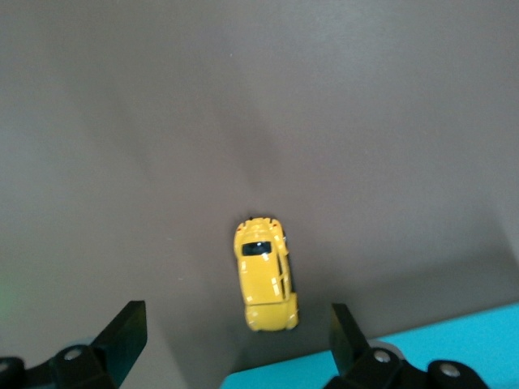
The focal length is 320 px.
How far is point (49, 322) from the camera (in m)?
0.35
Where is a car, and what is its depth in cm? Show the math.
Position in the image: (264, 284)
Edge pixels: (256, 218), (275, 331)
Size in pixels = √((275 − 256)² + (331 − 218)²) = 115 px
Actual size ≈ 10.2 cm
Depth = focal length × actual size ÷ size in pixels = 320 × 10.2 ÷ 115 = 28.4 cm
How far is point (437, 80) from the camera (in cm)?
24.4
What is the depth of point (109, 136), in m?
0.30
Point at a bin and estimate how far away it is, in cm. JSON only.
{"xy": [422, 348], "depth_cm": 24.6}
